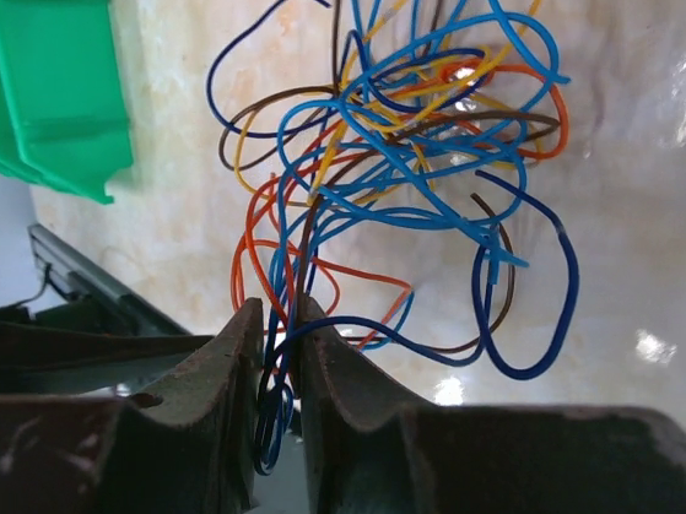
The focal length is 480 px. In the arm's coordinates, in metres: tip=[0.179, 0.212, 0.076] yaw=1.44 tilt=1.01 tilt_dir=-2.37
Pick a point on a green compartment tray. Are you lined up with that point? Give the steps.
Green compartment tray: pixel (14, 21)
Going straight down, the gripper lands at: (412, 259)
Gap right in the picture: about -0.259 m
Gap up in the picture: about 0.099 m
Picture right, in the arm's axes = (cos(yaw), sin(yaw)) = (cos(1.44), sin(1.44)) = (0.130, 0.991)
Picture up, in the arm's axes = (-sin(yaw), cos(yaw)) = (-0.991, 0.130)
Move = gap right * picture right + gap up * picture up = -0.259 * (0.130, 0.991) + 0.099 * (-0.991, 0.130) = (-0.132, -0.244) m
Target = tip + move = (0.179, 0.212) + (-0.132, -0.244) = (0.047, -0.032) m
Length of the move = sqrt((-0.132)^2 + (-0.244)^2) = 0.277 m
Lined up (within 0.02 m)? 0.277 >= 0.02, so no
